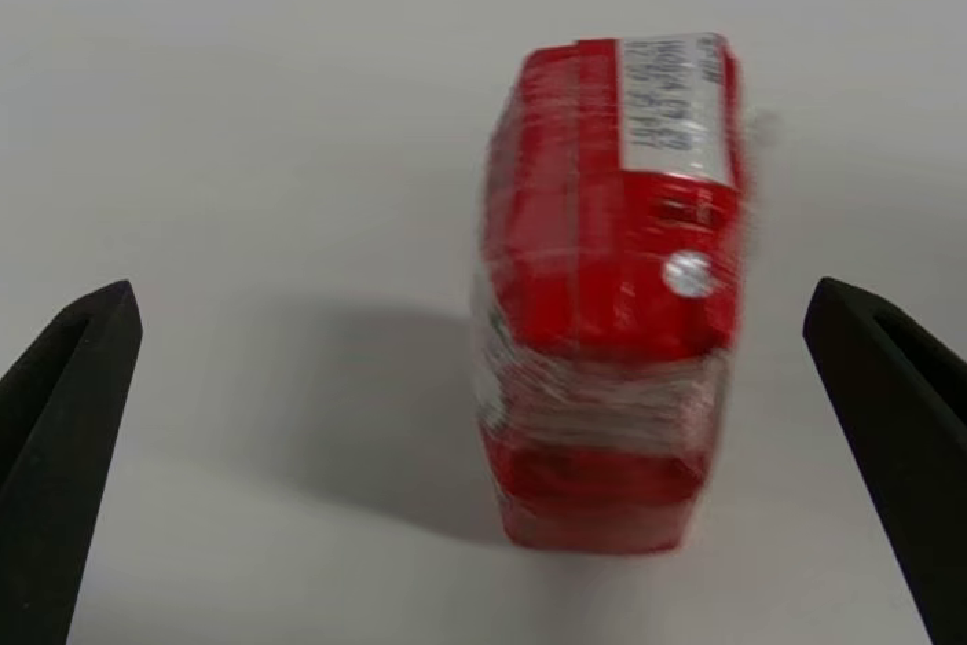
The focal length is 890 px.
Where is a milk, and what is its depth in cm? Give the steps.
Position in the image: (612, 296)
Edges: (475, 283), (741, 299)
Size in pixels = sqrt((741 - 475)^2 + (299 - 283)^2) = 266 px
Actual size ≈ 3.3 cm
Distance from the camera = focal length * actual size / size in pixels = 890 * 3.3 / 266 = 11.0 cm
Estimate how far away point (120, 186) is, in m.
0.247
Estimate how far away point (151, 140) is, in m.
0.253
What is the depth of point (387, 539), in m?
0.186
